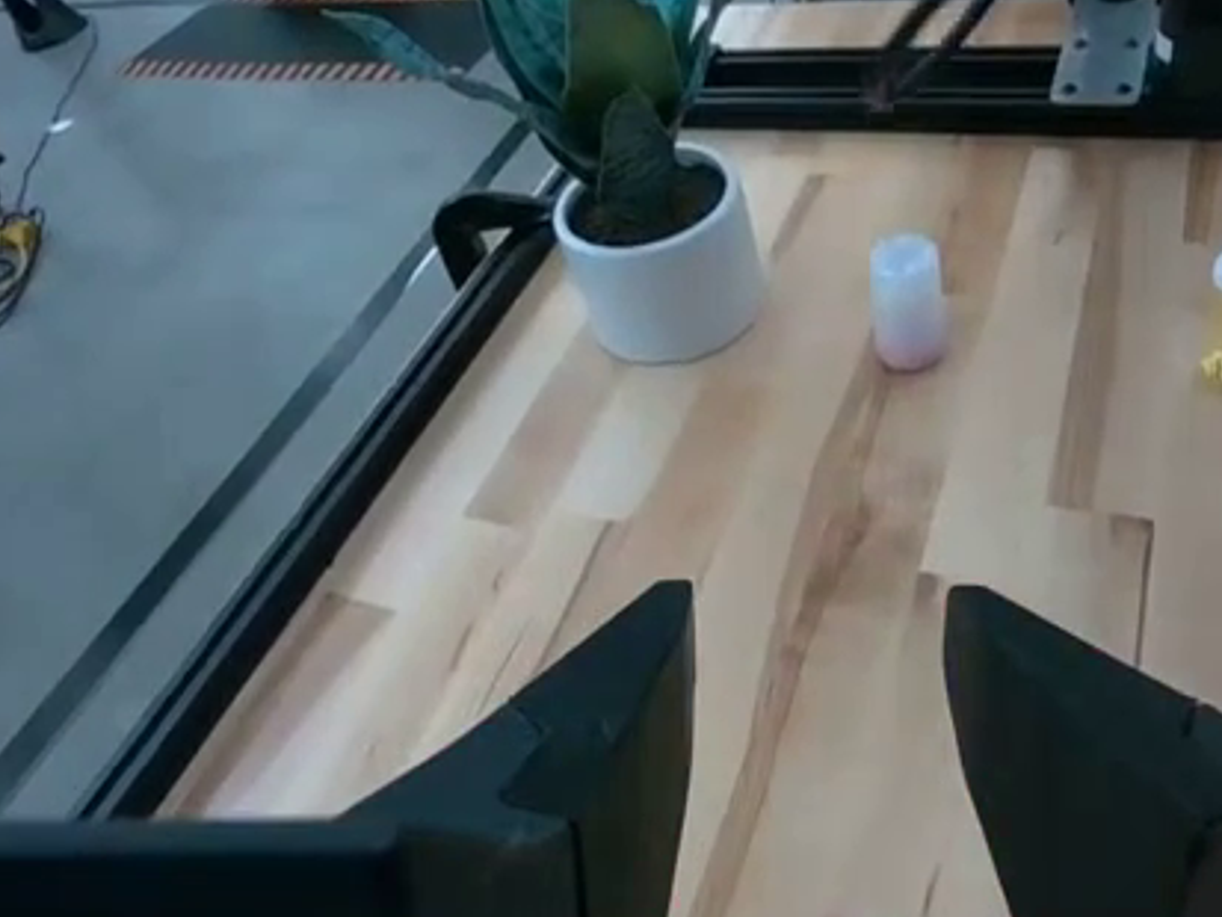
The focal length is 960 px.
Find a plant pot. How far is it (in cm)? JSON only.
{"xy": [673, 288], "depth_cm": 47.0}
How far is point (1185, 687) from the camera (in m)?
0.341
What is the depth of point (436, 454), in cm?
49.3
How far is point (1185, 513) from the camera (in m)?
0.387
